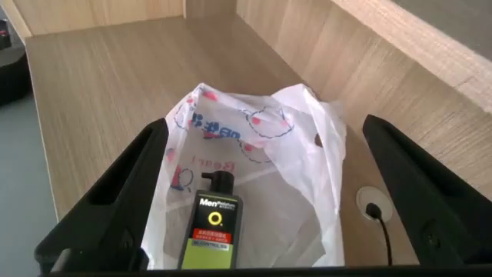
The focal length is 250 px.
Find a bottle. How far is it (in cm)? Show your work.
Pixel: (209, 251)
Opposite edges: (189, 218), (240, 225)
Apparent size = √((240 - 189)² + (225 - 218)²) = 51 px
Actual size ≈ 6.4 cm
Depth = focal length × actual size / apparent size = 250 × 6.4 / 51 = 31.4 cm
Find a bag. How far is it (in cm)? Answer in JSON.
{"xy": [244, 135], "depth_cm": 41.5}
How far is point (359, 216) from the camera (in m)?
0.398
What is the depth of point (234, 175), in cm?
39.7
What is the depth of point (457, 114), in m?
0.330
